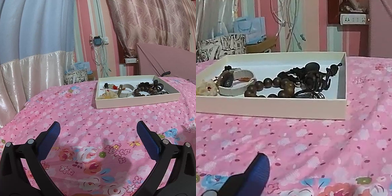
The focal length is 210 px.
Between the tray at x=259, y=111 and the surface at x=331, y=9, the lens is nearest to the tray at x=259, y=111.
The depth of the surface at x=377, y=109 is 0.284 meters.
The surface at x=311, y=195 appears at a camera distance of 0.178 meters.
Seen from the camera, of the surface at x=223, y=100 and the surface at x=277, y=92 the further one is the surface at x=277, y=92.
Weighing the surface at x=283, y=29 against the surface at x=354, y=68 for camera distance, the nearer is the surface at x=354, y=68.
